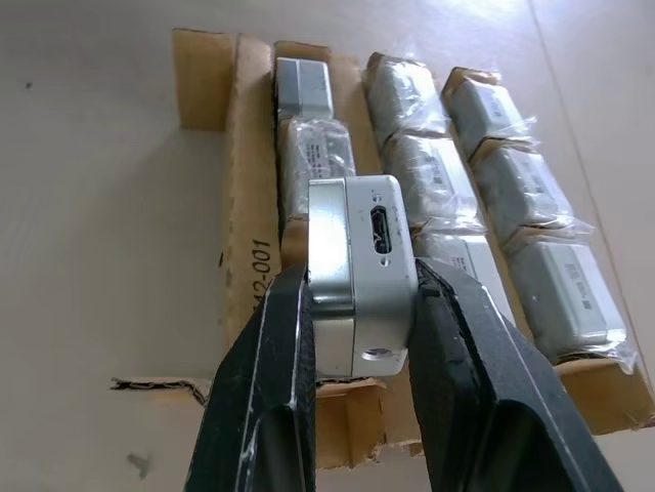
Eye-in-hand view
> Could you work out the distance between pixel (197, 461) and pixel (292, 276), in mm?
~43 millimetres
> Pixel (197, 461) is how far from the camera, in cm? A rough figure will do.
~5 centimetres
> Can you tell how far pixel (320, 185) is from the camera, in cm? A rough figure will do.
~10 centimetres
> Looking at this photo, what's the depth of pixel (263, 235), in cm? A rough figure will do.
~14 centimetres
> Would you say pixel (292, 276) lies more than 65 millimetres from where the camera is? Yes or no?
Yes
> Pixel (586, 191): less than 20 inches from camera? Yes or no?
Yes
